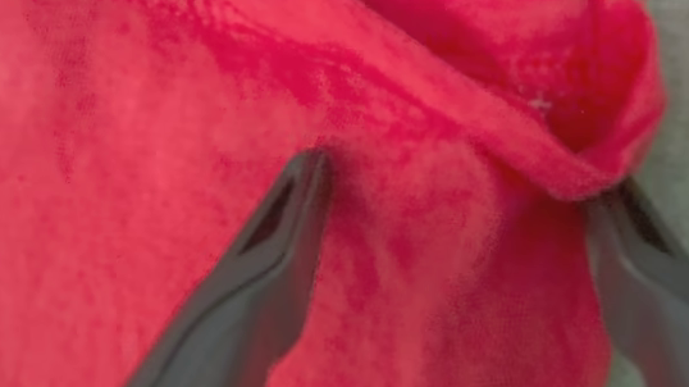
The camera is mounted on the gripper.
Input: how far is point x=406, y=200 from point x=491, y=127 in real life
[centimeters]
Output: 1.8 cm
Input: What's the z-distance of point x=208, y=228 from the camera, in centimeters?
Output: 11.3 cm
Input: From this vantage point, how far off is point x=491, y=127, in centimeters?
Output: 8.8 cm
Input: i need the depth for point x=197, y=135
[centimeters]
Output: 11.1 cm
Input: I need to know if point x=459, y=286 is closer than 20 cm to the camera.
Output: yes
